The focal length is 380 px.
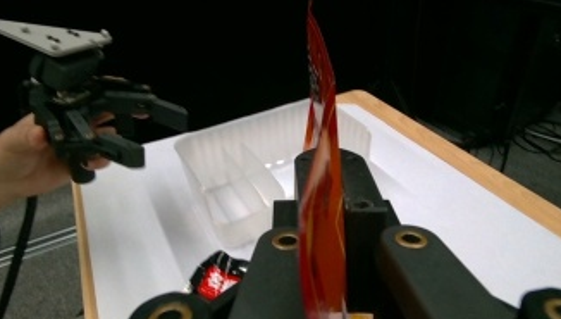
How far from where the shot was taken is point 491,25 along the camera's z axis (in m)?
1.476

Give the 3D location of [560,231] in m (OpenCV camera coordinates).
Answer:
(0.357, 0.093, 0.462)

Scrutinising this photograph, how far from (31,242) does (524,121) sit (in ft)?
7.087

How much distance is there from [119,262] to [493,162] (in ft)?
5.480

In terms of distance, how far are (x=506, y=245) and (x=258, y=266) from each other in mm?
467

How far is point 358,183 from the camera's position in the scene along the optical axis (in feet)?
0.293

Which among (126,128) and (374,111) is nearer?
(126,128)

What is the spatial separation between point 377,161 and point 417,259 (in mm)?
537

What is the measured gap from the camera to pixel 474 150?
1.729 metres

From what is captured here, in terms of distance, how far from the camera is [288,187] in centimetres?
53.6

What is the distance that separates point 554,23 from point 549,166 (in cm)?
63.0

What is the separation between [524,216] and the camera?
0.473 meters

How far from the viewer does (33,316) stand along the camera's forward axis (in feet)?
3.852

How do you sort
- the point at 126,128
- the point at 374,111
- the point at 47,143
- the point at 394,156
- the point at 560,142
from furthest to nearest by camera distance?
the point at 560,142 → the point at 374,111 → the point at 394,156 → the point at 126,128 → the point at 47,143

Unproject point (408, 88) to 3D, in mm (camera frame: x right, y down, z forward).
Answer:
(596, -328, 1708)

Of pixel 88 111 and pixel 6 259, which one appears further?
pixel 6 259

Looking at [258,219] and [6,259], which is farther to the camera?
[6,259]

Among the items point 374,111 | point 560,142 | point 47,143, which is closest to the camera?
point 47,143

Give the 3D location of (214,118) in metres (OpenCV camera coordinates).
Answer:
(-0.268, -0.169, 1.537)

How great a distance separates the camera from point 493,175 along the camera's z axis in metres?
0.562

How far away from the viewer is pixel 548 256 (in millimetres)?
420

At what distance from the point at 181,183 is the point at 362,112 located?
1.194ft

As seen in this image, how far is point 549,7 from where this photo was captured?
1.002m
